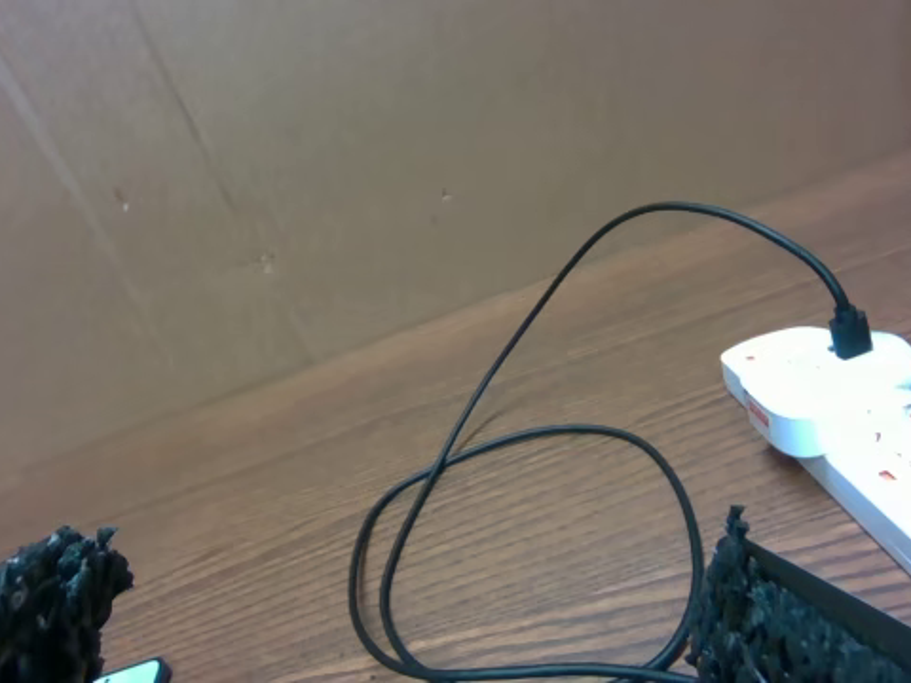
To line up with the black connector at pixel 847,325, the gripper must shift right.
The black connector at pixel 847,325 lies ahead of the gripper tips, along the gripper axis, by 17.7 centimeters.
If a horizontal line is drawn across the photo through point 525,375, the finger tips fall below it.
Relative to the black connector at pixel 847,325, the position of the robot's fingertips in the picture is lower.
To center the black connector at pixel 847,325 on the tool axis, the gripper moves 19.1 centimeters right and 3.5 centimeters down.
